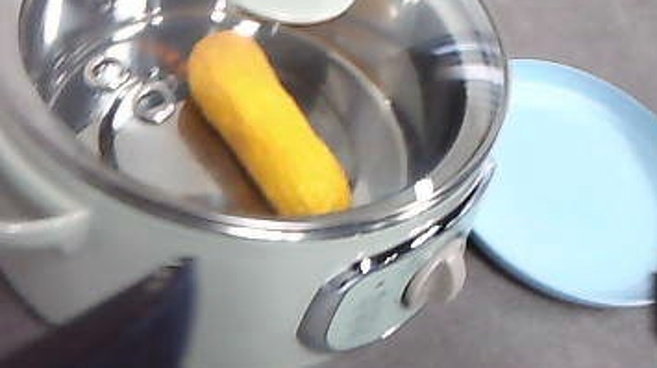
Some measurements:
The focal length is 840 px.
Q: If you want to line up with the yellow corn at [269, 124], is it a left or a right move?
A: With respect to the fingers, the yellow corn at [269, 124] is located on the left.
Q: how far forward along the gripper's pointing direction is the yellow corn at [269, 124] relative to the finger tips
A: The yellow corn at [269, 124] lies ahead of the gripper tips, along the gripper axis, by 27.0cm.
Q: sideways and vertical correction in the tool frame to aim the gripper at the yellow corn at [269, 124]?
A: The in-plane displacement from the gripper axis to the yellow corn at [269, 124] amounts to 7.8cm left and 7.9cm down.
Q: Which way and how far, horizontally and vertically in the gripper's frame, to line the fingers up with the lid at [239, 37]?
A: To center the lid at [239, 37] on the tool axis, the gripper moves 10.1cm left and 4.9cm down.
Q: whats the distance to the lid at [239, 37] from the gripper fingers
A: Measured from the fingertips, the lid at [239, 37] is 34.0cm away.
